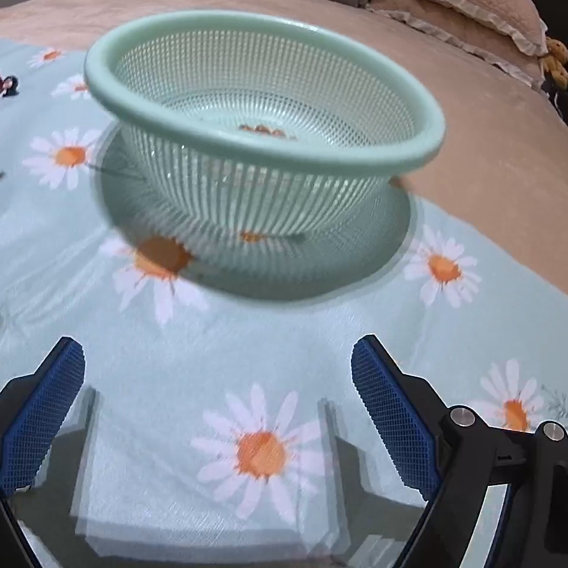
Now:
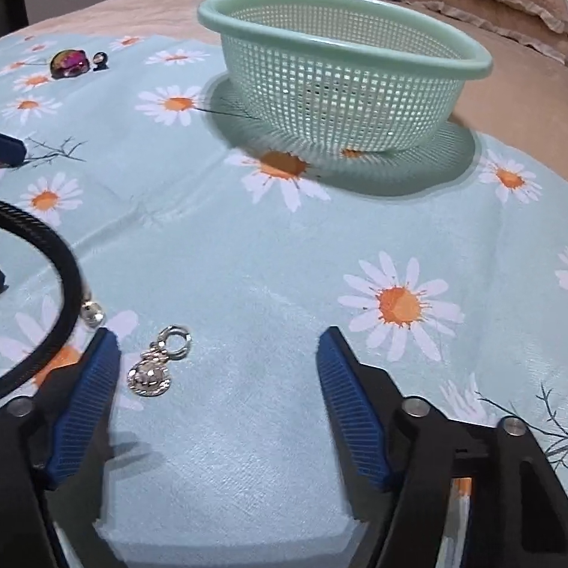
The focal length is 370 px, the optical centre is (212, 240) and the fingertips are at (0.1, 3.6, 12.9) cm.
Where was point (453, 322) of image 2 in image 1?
[320, 477]
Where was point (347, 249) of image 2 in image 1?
[216, 378]
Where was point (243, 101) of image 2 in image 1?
[137, 160]
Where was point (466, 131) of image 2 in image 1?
[404, 196]
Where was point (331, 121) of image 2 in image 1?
[232, 201]
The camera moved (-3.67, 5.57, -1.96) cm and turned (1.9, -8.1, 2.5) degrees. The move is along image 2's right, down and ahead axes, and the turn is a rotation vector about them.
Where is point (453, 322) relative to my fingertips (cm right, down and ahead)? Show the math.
Match in image 1: (320, 477)
Lens distortion: too large to triangulate
Estimated depth ≈ 12.2 cm
Right of the camera ≈ 9.7 cm
Down from the camera ≈ 3.3 cm
From the fingertips = (right, down, depth) - fingertips = (9.7, 3.3, 12.2) - (0.1, 3.6, 12.9) = (9.6, -0.3, -0.7) cm
Between the fingers? no
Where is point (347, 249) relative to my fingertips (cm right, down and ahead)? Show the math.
Match in image 1: (216, 378)
Lens distortion: small
Without the rotation = (216, 378) rotated by (-1.9, 8.1, -2.5) degrees = (276, 393)
Shift in y = 393 - 249 = 144 px
Pixels from centre = 393 - 240 = 153 px
Depth = (focal length · move down - pixels from centre · move ahead) / shift = (370 · 5.57 - 153 · (-1.96)) / 144 = (2060.9 - (-299.88)) / 144 = 2360.78 / 144 = 16.4 cm
Right of the camera ≈ 6.3 cm
Down from the camera ≈ 0.4 cm
From the fingertips = (right, down, depth) - fingertips = (6.3, 0.4, 16.4) - (0.1, 3.6, 12.9) = (6.2, -3.2, 3.5) cm
Between the fingers? no
